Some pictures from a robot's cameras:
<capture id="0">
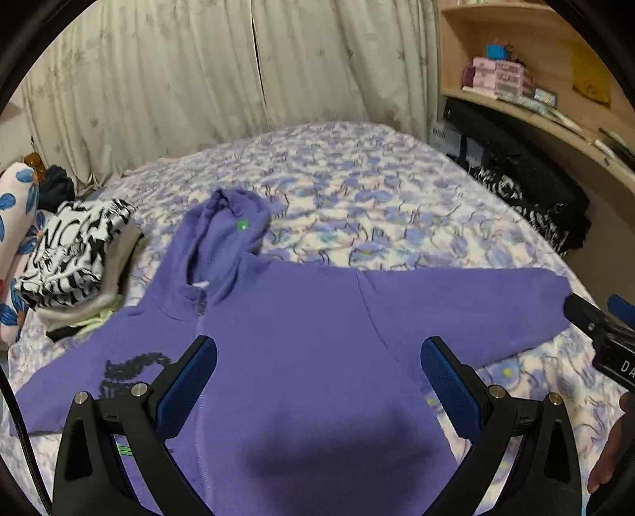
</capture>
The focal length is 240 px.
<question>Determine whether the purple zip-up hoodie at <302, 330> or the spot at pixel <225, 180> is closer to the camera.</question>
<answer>the purple zip-up hoodie at <302, 330></answer>
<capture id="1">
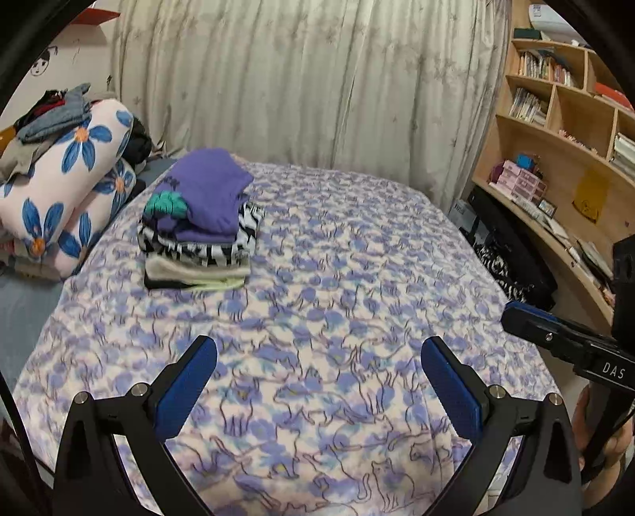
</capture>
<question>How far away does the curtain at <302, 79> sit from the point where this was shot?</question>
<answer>104.2 cm</answer>
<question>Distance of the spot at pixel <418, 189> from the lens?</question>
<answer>143.9 cm</answer>
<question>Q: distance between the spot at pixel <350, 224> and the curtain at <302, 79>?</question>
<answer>90.2 cm</answer>
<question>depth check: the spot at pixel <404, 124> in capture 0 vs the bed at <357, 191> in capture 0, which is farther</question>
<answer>the spot at pixel <404, 124> in capture 0</answer>
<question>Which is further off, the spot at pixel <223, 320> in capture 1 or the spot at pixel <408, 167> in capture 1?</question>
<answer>the spot at pixel <408, 167> in capture 1</answer>
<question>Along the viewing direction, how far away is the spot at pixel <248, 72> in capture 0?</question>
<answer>84.6 cm</answer>
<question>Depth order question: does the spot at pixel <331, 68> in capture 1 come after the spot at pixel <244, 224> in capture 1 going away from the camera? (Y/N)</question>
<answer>Y</answer>
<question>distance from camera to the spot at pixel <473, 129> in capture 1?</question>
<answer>109.0 cm</answer>
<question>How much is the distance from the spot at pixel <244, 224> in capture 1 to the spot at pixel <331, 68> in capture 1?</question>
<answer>109.7 cm</answer>
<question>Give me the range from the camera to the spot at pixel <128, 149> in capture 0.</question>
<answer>92.9 cm</answer>
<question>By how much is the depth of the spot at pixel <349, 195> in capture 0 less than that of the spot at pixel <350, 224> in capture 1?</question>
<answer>36.2 cm</answer>
